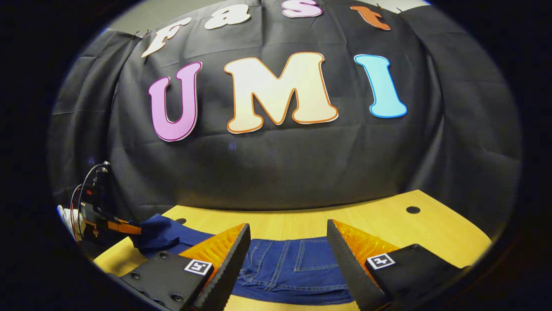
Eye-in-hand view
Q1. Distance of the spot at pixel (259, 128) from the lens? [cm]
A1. 50.3cm.

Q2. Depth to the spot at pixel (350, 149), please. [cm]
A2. 48.2cm.

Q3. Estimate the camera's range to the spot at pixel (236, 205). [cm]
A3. 57.8cm.

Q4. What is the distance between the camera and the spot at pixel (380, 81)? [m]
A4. 0.443m.

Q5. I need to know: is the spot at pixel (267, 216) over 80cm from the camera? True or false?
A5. False.

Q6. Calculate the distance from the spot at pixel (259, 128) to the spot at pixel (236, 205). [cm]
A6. 34.4cm.

